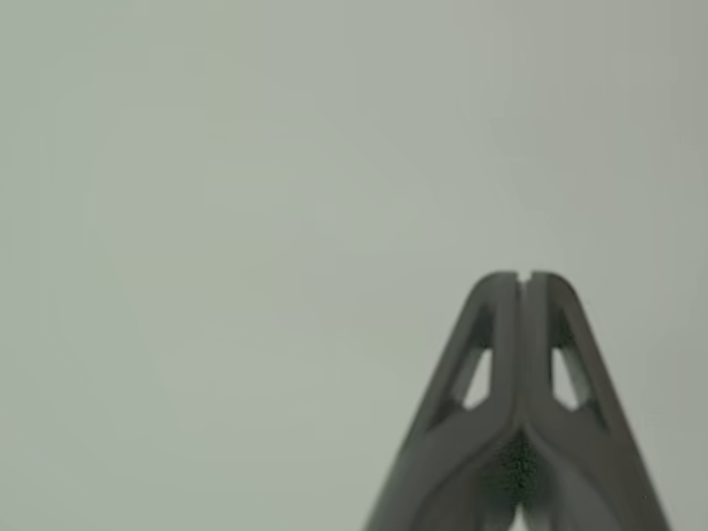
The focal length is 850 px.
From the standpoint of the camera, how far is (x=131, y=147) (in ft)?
2.31

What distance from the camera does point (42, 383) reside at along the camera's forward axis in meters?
0.84

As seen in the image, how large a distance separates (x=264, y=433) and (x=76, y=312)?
0.657ft

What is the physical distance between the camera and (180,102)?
67.8cm

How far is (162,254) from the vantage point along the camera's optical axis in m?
0.75

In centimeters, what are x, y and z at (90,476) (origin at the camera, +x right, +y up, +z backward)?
(-25.0, -20.5, -89.4)

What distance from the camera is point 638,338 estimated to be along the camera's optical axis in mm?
740

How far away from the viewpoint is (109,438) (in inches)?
34.08

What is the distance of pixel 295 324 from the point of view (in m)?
0.77

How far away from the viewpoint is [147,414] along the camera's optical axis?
84.7 cm

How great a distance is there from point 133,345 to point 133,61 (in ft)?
0.86

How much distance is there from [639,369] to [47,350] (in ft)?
1.75

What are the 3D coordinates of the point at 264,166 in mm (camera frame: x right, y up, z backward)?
(-68, 79, -698)

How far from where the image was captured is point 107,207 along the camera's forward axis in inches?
28.93

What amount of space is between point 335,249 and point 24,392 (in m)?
0.33

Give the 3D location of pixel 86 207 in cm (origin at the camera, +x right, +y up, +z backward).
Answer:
(-20.9, 4.8, -73.7)

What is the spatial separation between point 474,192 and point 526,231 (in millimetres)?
57

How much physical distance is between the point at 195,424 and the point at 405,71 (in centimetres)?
40.5
